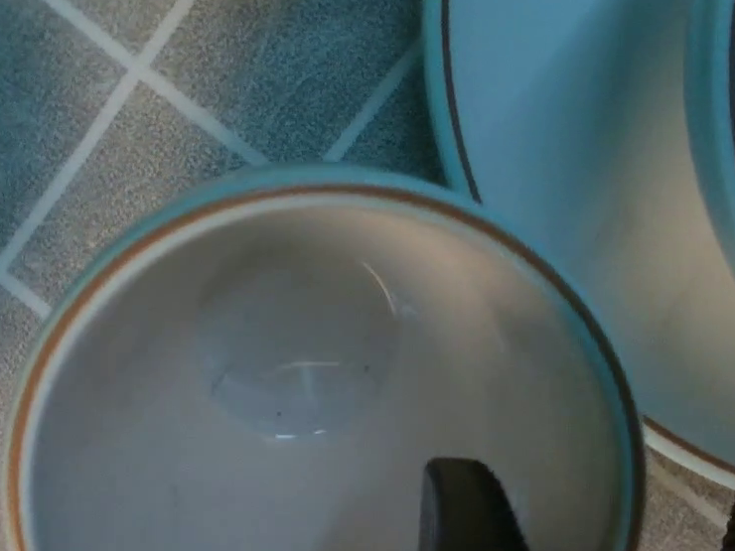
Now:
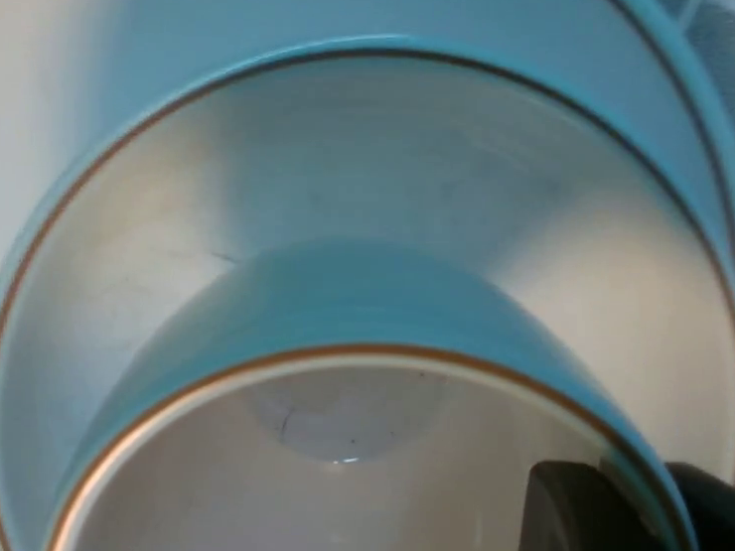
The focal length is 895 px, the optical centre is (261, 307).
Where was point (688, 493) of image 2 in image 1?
on the gripper
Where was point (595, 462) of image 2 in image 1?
on the gripper
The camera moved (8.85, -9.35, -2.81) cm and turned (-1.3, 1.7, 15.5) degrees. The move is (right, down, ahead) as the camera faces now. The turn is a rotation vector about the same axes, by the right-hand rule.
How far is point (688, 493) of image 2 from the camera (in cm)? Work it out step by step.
In image 1: it moves with the camera, so can't triangulate
Estimated depth: about 10.7 cm
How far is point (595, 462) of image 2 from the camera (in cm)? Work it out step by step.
In image 1: it moves with the camera, so can't triangulate
Estimated depth: about 11.0 cm
